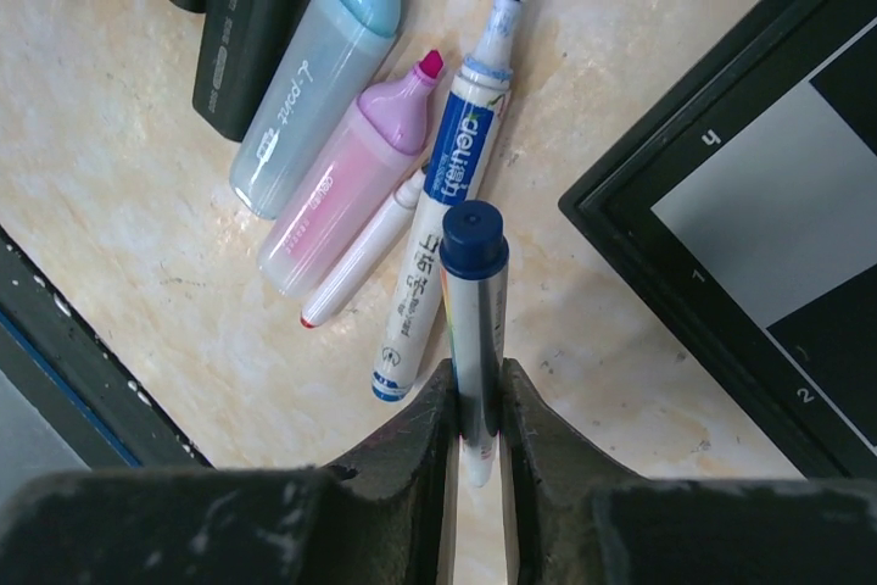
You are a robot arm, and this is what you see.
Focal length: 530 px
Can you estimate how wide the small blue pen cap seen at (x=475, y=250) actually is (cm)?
1.0 centimetres
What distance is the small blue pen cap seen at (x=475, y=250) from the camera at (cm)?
8.5 centimetres
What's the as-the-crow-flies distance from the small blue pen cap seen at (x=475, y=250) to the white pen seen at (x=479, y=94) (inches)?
2.3 inches
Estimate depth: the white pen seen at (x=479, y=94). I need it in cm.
12.7 centimetres
